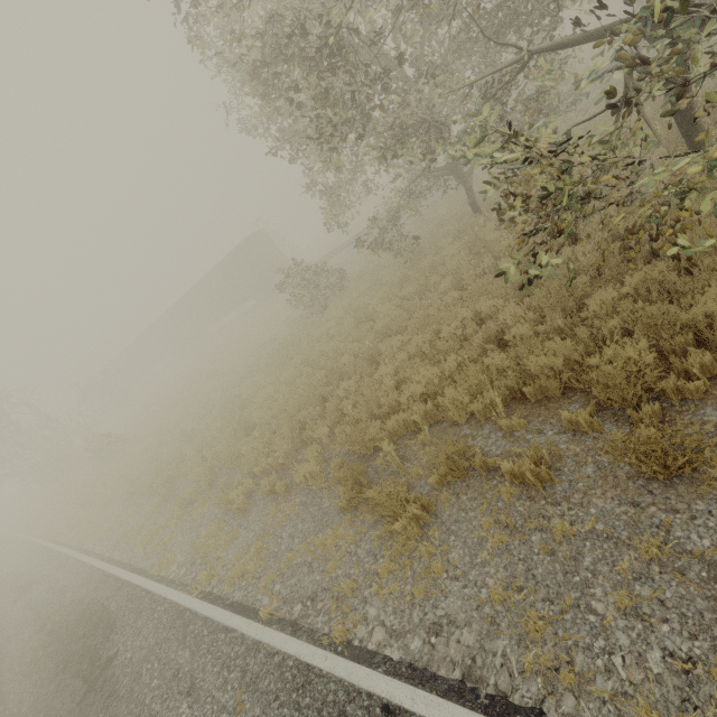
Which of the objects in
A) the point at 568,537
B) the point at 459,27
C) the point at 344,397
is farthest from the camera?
the point at 344,397

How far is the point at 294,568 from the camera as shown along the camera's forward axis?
577cm

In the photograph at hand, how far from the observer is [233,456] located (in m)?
10.2

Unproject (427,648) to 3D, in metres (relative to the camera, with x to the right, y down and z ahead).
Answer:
(0.71, 2.98, 3.69)

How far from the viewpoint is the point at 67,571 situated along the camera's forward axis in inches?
465

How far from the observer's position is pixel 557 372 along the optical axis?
5.07 meters

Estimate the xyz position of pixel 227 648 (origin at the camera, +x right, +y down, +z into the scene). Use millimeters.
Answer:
(-1869, 4146, 5133)

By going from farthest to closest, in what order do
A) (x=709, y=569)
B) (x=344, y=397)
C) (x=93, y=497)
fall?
(x=93, y=497)
(x=344, y=397)
(x=709, y=569)

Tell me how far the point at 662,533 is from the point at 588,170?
33.4ft

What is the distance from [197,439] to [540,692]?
12828 mm

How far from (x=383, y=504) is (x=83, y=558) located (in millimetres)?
12615

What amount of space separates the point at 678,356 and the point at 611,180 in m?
2.48

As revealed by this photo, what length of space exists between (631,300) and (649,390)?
67.1 inches

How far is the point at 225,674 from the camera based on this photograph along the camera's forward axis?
479 cm

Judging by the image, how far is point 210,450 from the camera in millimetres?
12453

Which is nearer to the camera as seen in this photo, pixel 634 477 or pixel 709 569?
pixel 709 569

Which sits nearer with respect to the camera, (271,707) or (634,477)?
(634,477)

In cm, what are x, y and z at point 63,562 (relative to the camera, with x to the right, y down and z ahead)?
(-1059, 733, 1286)

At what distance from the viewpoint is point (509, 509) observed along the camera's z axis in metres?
4.29

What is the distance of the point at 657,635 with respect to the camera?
279cm

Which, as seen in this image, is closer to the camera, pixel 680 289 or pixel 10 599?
pixel 680 289

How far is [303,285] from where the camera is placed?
1620cm

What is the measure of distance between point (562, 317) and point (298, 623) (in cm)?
631
